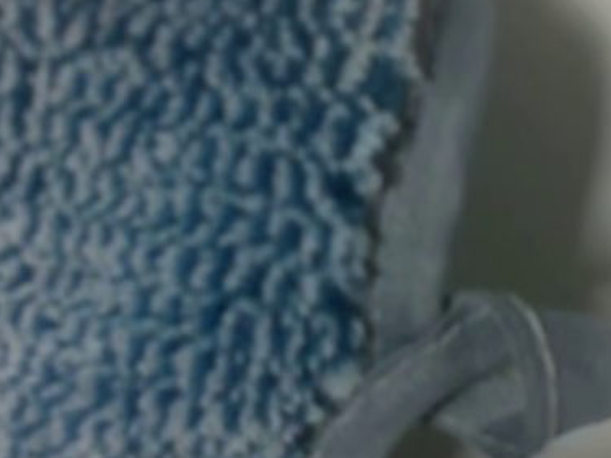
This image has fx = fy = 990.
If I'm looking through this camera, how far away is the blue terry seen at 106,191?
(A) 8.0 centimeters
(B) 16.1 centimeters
A
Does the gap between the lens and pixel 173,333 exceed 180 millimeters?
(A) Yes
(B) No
B
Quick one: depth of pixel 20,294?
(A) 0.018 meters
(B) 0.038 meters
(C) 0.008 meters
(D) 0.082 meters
D
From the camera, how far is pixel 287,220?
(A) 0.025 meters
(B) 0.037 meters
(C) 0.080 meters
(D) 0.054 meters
C
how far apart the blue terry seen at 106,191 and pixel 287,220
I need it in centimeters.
1.5 centimeters
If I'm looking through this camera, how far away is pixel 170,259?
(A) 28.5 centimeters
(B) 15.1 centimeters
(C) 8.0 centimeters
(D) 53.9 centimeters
C
